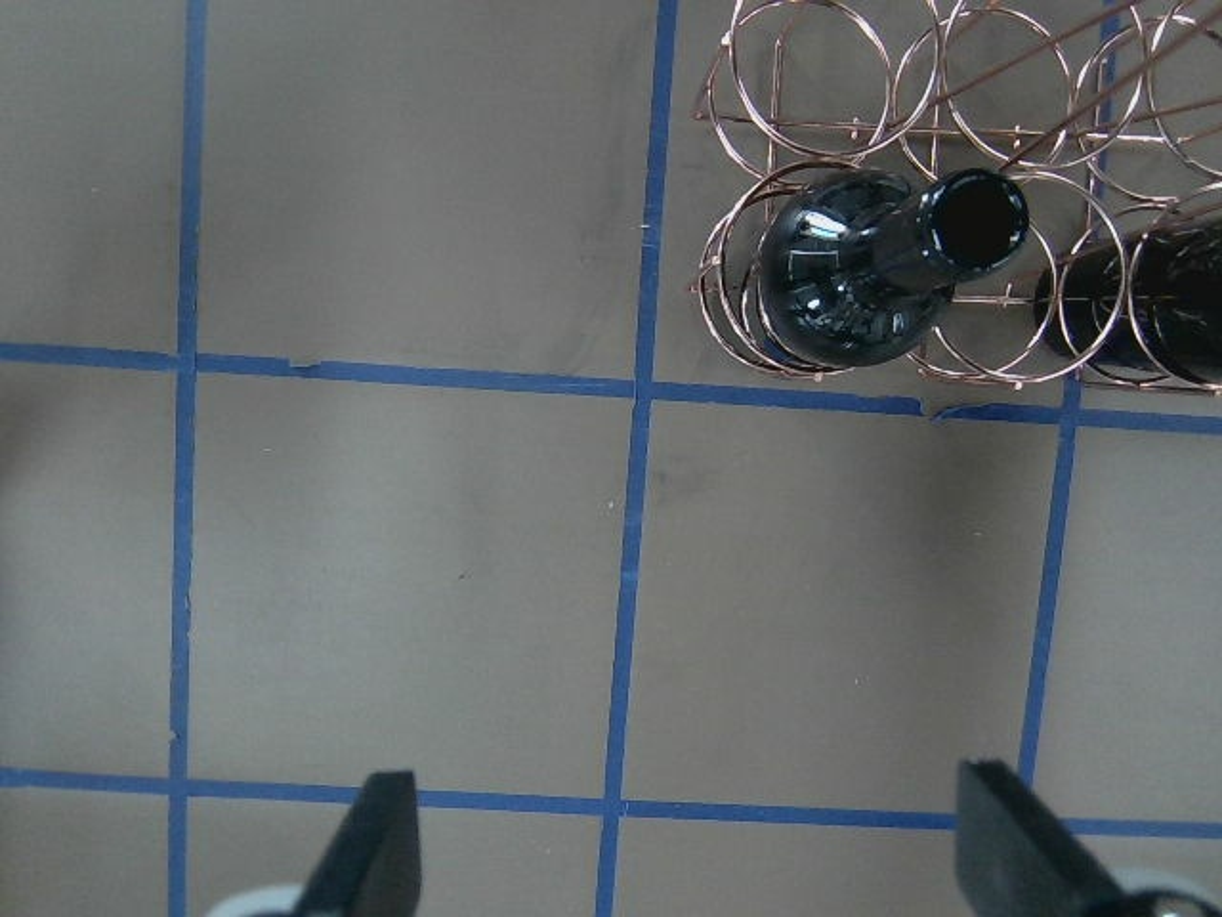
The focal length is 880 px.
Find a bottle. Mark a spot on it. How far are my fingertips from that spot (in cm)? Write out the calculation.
Where the fingertips would meet: pixel (682, 784), depth ≈ 16.0 cm
Bottle: pixel (863, 258), depth ≈ 27.9 cm
Ahead = object depth - fingertip depth = 27.9 - 16.0 = 11.9 cm
Right of the fingertips ≈ 6.6 cm
Down from the fingertips ≈ -12.1 cm
Straight-line distance = √(ahead² + right² + down²) = √(11.9² + 6.6² + (-12.1)²) = 18.2 cm
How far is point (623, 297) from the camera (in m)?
0.475
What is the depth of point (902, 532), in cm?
49.4
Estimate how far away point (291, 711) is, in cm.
49.4
